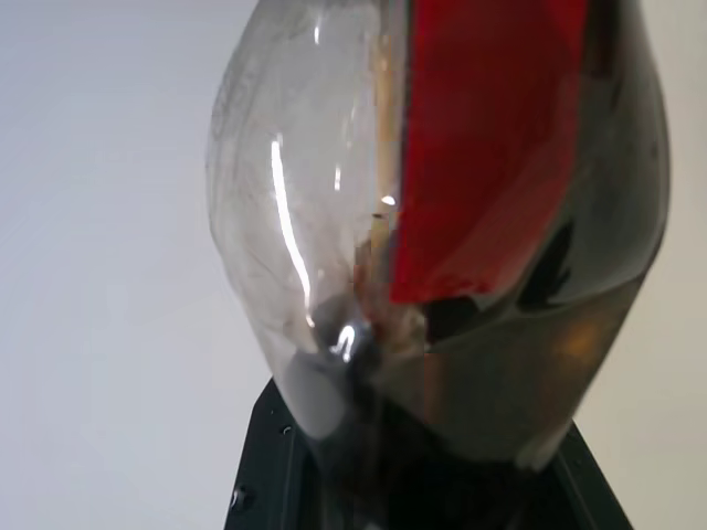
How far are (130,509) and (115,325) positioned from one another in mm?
132

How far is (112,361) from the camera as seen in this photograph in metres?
0.316

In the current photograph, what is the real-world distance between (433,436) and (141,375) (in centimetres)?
30.4

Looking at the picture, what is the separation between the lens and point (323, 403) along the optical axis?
0.069m

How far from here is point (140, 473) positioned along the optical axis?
30.8 cm

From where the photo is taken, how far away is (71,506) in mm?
312

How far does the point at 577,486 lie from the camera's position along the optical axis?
0.218ft

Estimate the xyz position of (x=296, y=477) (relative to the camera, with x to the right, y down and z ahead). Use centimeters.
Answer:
(-0.9, 3.2, 6.7)

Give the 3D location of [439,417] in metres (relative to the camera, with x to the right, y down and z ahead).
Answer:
(0.013, 0.022, 0.063)

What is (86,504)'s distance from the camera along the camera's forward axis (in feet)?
1.022

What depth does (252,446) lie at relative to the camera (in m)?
0.072

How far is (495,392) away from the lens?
0.068m

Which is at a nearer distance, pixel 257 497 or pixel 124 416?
pixel 257 497

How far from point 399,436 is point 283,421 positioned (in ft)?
0.070

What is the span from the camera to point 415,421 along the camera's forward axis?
6.3 centimetres

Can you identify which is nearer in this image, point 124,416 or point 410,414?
point 410,414

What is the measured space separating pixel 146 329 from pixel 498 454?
0.302 metres

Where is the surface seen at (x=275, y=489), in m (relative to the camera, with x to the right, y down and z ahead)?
(-0.012, 0.034, 0.066)

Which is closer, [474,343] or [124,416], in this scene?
[474,343]
